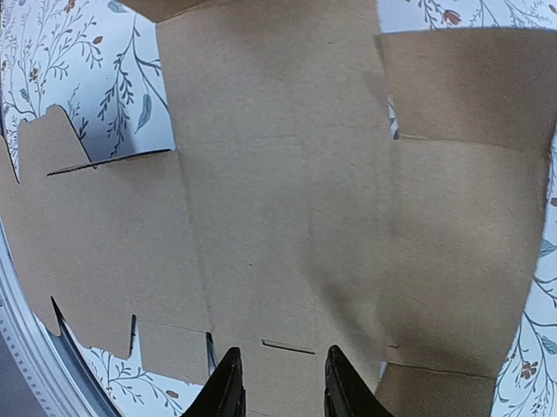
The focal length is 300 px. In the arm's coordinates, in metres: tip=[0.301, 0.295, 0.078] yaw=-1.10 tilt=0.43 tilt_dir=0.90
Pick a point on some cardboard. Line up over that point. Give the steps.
Cardboard: at (292, 232)
Going straight down, the gripper lands at: (304, 300)
Error right in the picture ≈ -0.006 m
Error up in the picture ≈ 0.038 m
Picture right, in the arm's axes = (cos(yaw), sin(yaw)) = (cos(-1.10), sin(-1.10)) = (0.454, -0.891)
Picture up, in the arm's axes = (-sin(yaw), cos(yaw)) = (0.891, 0.454)
Move = error right × picture right + error up × picture up = -0.006 × (0.454, -0.891) + 0.038 × (0.891, 0.454) = (0.031, 0.023) m
Goal = tip + move = (0.301, 0.295) + (0.031, 0.023) = (0.332, 0.318) m
Distance to move = √(0.031² + 0.023²) = 0.039 m
Already lined up (within 0.02 m)? 0.039 ≥ 0.02, so no
